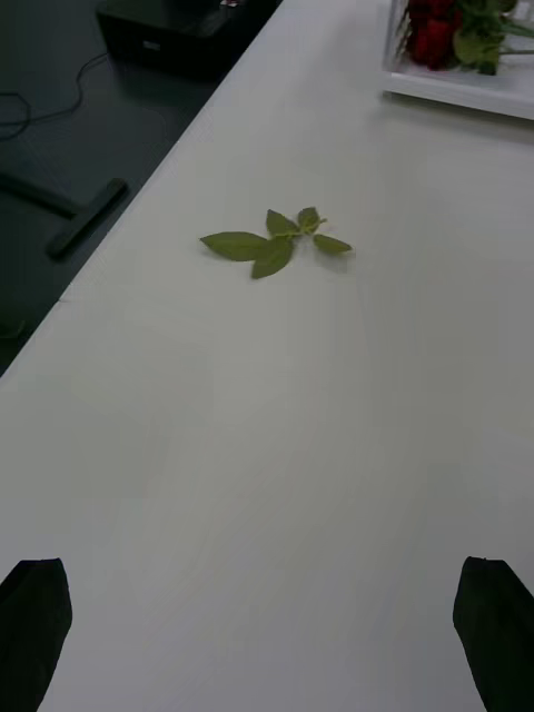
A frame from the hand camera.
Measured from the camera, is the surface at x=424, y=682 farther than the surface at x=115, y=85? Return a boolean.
False

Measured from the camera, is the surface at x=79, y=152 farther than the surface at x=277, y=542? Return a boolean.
True

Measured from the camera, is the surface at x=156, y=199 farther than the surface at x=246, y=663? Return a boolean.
True

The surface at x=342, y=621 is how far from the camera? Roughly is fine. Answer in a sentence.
The surface at x=342, y=621 sits about 0.32 meters away.

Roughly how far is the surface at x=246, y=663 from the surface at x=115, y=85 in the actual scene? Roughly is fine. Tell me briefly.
2.20 meters or so.

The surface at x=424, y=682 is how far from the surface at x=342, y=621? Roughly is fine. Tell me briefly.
Around 0.07 meters, point to point.

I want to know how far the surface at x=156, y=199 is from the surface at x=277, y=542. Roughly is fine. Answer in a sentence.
They're about 0.41 meters apart.

